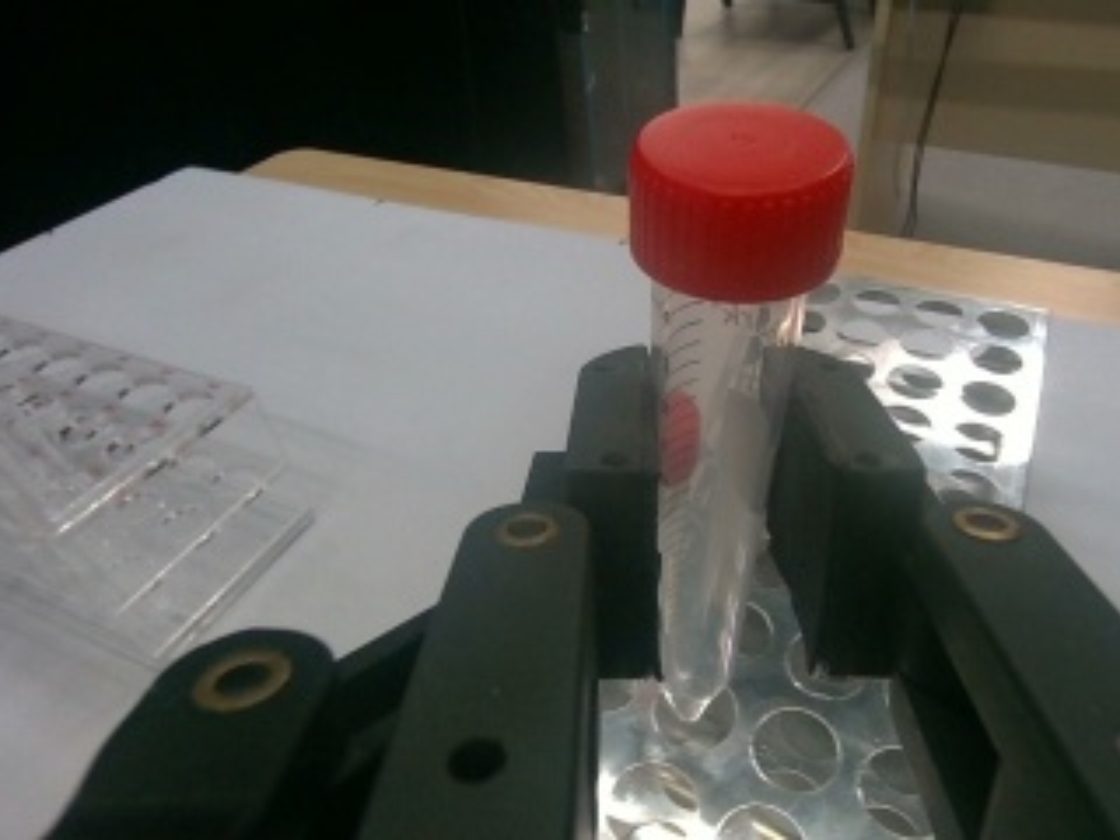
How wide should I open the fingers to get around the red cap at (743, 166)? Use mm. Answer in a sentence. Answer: Width-wise, the red cap at (743, 166) comes in at 18 mm.
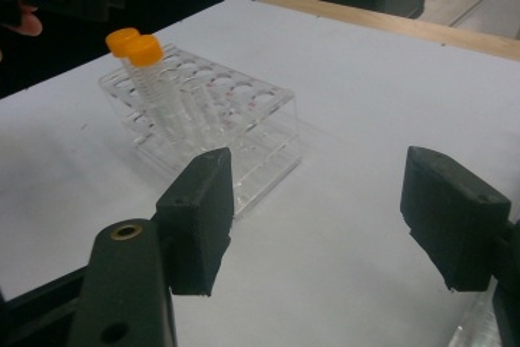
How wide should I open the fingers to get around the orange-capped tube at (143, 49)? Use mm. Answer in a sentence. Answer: Width-wise, the orange-capped tube at (143, 49) comes in at 20 mm.
